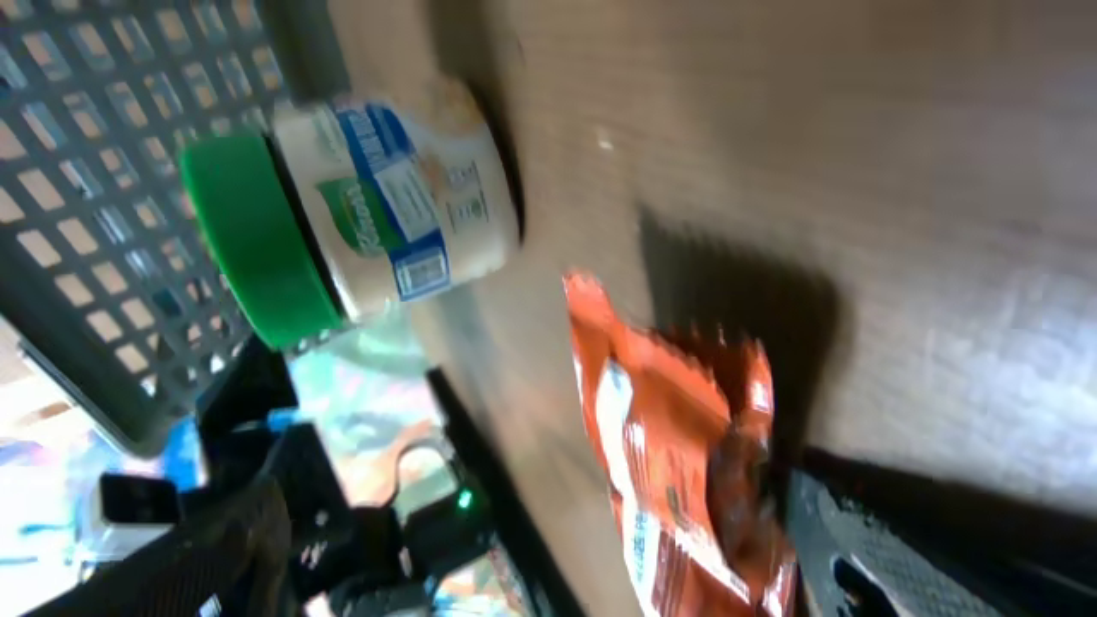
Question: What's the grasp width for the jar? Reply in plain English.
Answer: The jar: about 8.0cm.

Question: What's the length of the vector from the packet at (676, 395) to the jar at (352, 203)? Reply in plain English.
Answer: roughly 10.5cm

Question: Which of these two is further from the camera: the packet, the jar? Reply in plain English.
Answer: The jar is more distant.

